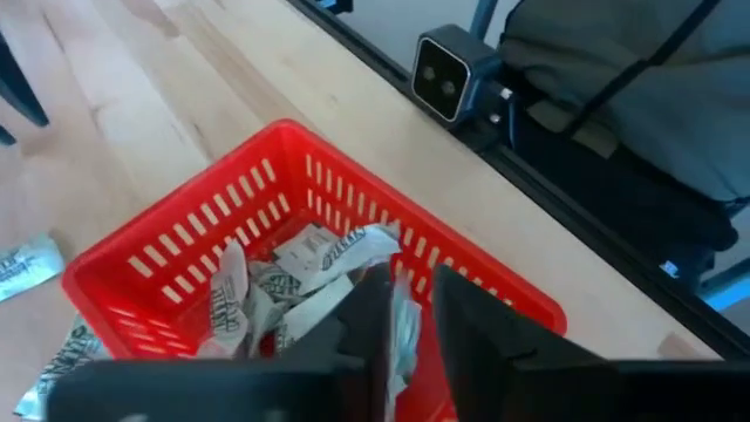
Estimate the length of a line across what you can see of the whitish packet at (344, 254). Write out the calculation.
Actual size ≈ 1.4 cm
Opposite edges: (339, 241), (351, 270)
Size in the image = √((351 - 339)² + (270 - 241)²) = 31 px
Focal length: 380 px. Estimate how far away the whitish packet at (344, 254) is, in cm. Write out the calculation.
Depth = focal length · actual size / size in the image = 380 · 1.4 / 31 = 17.2 cm
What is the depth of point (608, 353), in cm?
18.1
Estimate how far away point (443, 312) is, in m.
0.091
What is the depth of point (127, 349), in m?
0.124
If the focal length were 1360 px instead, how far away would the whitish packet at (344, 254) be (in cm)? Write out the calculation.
Depth = focal length · actual size / size in the image = 1360 · 1.4 / 31 = 61.4 cm
